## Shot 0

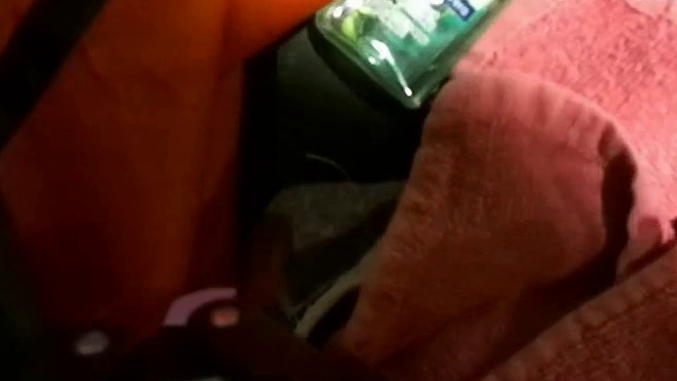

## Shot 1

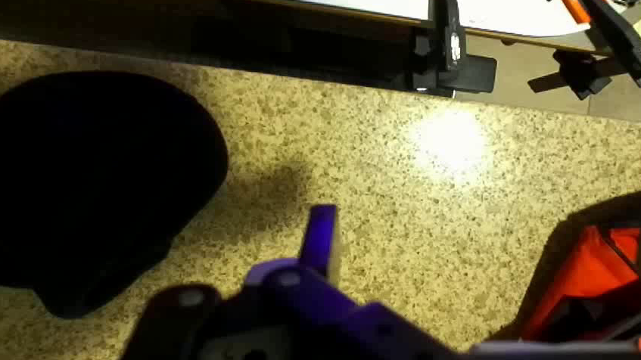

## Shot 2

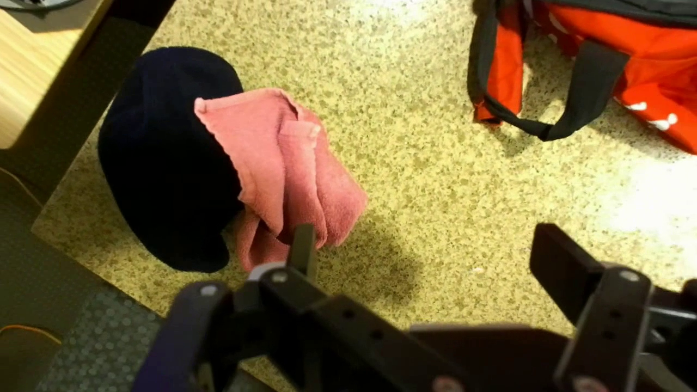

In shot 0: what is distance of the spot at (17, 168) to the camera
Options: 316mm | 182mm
182mm
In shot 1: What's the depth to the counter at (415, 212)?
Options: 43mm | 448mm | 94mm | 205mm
448mm
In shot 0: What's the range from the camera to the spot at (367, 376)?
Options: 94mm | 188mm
94mm
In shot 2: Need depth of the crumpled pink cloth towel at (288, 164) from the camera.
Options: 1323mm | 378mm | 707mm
378mm
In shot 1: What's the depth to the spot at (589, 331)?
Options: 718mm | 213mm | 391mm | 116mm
391mm
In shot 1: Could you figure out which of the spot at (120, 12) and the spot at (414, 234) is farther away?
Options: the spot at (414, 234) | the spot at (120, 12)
the spot at (120, 12)
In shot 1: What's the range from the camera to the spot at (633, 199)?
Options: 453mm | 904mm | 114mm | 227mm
453mm
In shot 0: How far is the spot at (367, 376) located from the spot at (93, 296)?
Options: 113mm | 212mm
113mm
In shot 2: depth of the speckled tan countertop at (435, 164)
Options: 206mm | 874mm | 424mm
424mm
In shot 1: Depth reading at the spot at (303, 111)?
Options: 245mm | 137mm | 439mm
439mm
